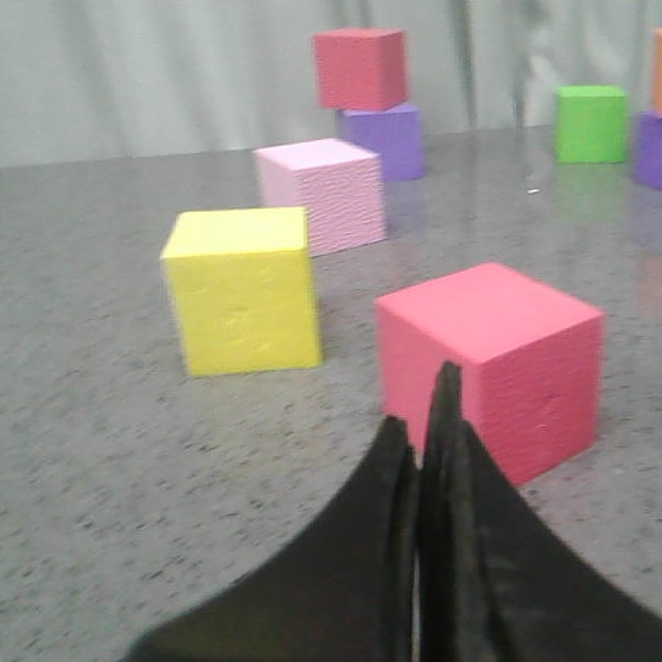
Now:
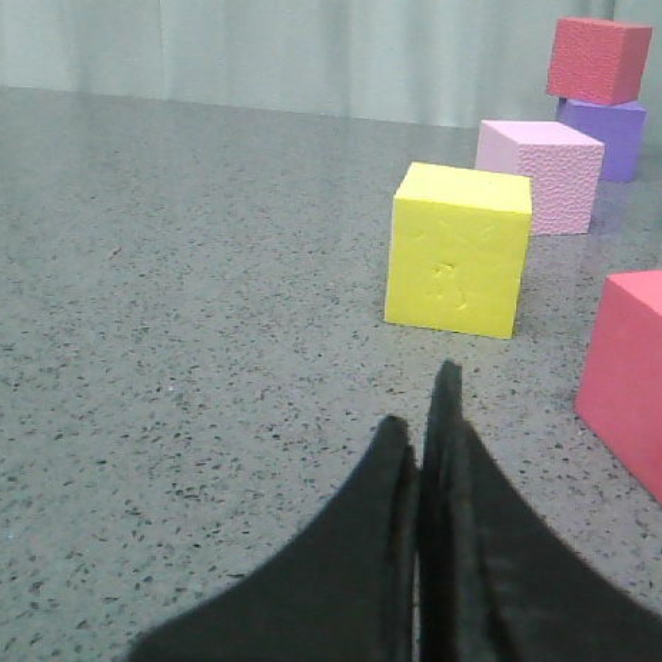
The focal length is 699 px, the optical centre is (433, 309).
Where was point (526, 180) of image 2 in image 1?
[300, 211]
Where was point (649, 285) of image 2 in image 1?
[415, 301]
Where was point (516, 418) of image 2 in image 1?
[332, 444]
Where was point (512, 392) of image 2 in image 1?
[325, 419]
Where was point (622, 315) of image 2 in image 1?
[400, 332]
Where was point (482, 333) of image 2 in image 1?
[291, 367]
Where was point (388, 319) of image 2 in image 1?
[194, 373]
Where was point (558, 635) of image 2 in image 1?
on the gripper
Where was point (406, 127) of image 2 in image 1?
[194, 158]
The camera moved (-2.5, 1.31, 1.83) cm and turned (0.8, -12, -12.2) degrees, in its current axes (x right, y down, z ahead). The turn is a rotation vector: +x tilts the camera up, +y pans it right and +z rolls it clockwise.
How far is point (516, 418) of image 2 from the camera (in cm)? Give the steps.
In image 1: (332, 444)
Lens distortion: small
With the camera's turn undone = (332, 444) rotated by (-0.8, 12, 12.2) degrees = (451, 444)
Parallax in x = 451 − 516 = -65 px
Pixels from centre = 451 − 433 = 18 px
Depth = (focal length × move right − pixels from centre × move ahead) / parallax = (699 × (-2.5) − 18 × 1.83) / (-65) = (-1747.5 − 32.94) / (-65) = -1780.44 / (-65) = 27.4 cm
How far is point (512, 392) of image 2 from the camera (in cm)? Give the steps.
In image 1: (325, 419)
Lens distortion: small
With the camera's turn undone = (325, 419) rotated by (-0.8, 12, 12.2) degrees = (450, 418)
Parallax in x = 450 − 512 = -62 px
Pixels from centre = 450 − 433 = 17 px
Depth = (focal length × move right − pixels from centre × move ahead) / parallax = (699 × (-2.5) − 17 × 1.83) / (-62) = (-1747.5 − 31.11) / (-62) = -1778.61 / (-62) = 28.7 cm
